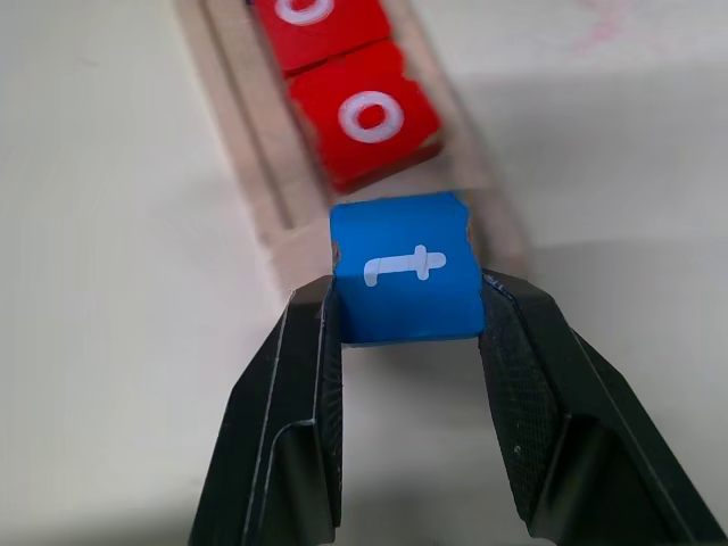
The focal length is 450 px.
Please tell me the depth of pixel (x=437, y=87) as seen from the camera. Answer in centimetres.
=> 14.2
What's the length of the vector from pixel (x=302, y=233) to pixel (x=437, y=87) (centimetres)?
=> 6.5
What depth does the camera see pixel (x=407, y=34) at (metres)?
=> 0.146
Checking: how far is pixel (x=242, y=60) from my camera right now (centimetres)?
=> 13.9
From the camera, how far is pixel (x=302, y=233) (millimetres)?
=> 128
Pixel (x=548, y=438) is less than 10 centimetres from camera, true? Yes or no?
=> Yes.
